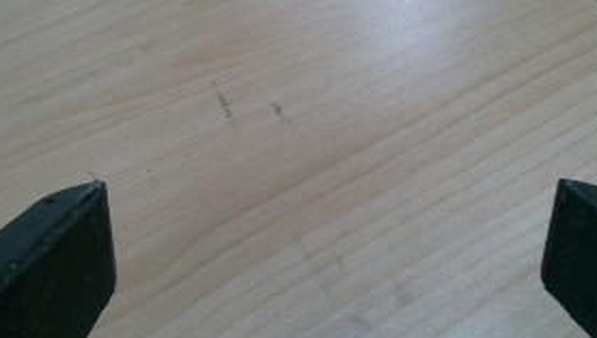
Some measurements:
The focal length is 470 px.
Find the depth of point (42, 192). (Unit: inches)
about 8.4 inches
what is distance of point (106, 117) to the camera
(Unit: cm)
about 23.7 centimeters
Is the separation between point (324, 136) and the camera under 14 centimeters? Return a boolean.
false
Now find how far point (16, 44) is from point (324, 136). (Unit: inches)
about 8.9 inches
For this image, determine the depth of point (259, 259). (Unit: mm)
about 174 millimeters
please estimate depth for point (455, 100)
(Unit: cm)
about 20.6 centimeters
